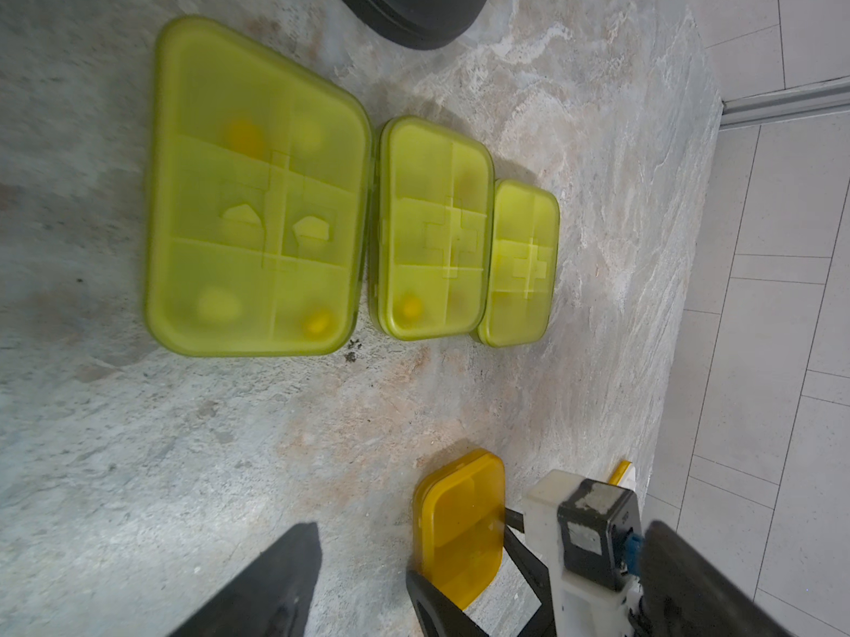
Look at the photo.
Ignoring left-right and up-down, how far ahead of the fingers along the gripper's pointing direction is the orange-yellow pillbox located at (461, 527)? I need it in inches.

Approx. 3.8 in

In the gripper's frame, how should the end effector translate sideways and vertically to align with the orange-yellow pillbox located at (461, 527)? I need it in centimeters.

Left by 1.1 cm, then down by 12.9 cm

